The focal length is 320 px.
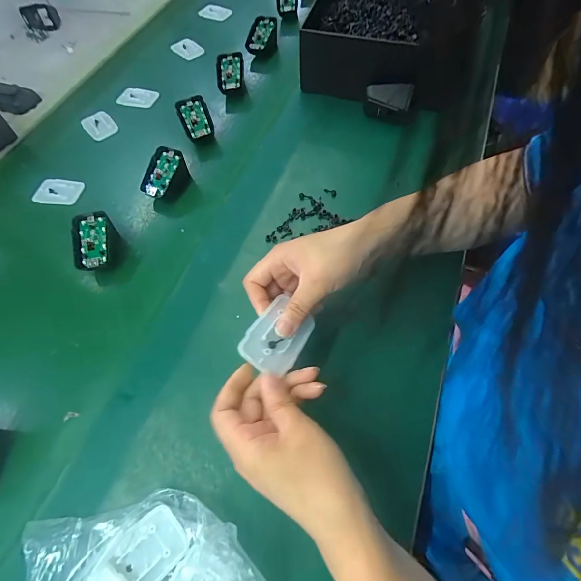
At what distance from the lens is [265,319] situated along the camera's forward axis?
27.1 cm

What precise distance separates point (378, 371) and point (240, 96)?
48.5 centimetres

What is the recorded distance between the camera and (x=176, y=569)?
250mm

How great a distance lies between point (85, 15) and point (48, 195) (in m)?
0.508

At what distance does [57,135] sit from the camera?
52.6cm

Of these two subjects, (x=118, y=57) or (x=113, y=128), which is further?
(x=118, y=57)

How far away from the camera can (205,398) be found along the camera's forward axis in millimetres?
316

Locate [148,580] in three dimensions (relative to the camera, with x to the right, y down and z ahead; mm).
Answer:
(-109, 222, 248)

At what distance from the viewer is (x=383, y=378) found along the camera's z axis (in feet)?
1.068

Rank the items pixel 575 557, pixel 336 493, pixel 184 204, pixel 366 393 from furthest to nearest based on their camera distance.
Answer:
pixel 184 204
pixel 366 393
pixel 336 493
pixel 575 557

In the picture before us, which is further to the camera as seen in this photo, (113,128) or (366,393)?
(113,128)

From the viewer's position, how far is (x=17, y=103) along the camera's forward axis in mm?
555

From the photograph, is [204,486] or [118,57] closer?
[204,486]

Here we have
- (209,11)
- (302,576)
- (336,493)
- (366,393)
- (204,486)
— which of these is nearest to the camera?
(336,493)

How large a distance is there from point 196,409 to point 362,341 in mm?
180

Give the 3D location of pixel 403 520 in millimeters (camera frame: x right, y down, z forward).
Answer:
(90, 183, 257)

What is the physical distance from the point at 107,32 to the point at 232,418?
2.816ft

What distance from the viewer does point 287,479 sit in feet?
0.617

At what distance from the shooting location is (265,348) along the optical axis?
0.857 feet

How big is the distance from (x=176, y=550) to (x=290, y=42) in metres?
0.753

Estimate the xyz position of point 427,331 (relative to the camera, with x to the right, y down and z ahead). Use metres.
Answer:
(0.142, 0.042, 0.335)

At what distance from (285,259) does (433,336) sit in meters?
0.178

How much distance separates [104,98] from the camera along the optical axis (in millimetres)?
553
